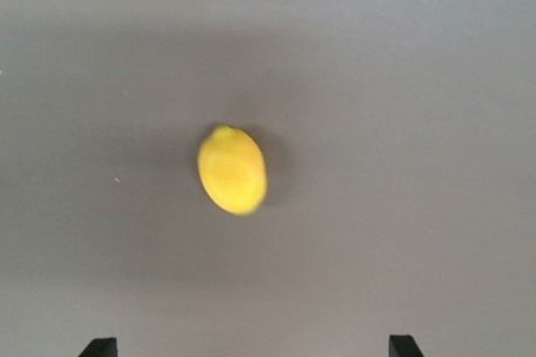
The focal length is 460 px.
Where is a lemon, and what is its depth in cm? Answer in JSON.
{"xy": [233, 169], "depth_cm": 43.7}
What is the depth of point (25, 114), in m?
0.475
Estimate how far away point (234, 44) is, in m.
0.441
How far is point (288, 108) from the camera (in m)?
0.461
